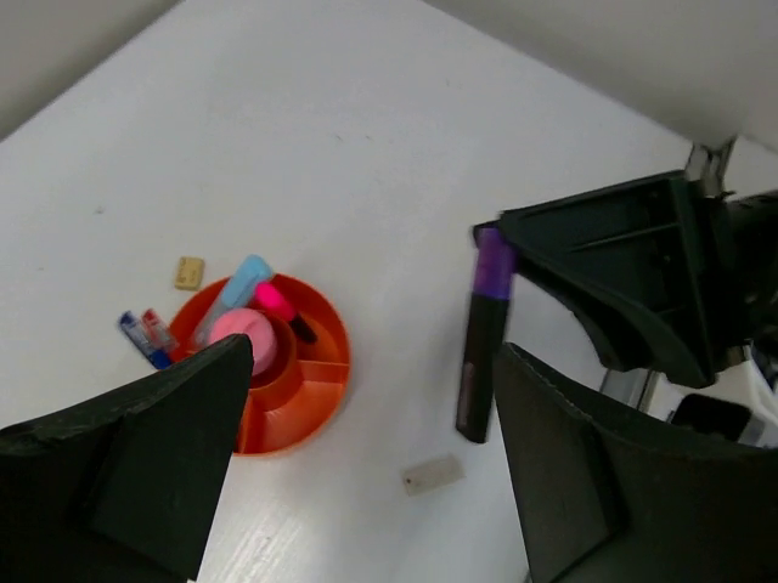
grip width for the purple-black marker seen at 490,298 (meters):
0.017
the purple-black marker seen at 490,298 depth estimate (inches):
8.8
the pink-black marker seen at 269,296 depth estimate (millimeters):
354
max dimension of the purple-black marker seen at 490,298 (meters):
0.103
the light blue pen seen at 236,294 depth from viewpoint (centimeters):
36.4
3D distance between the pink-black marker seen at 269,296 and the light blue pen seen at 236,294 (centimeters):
3.0
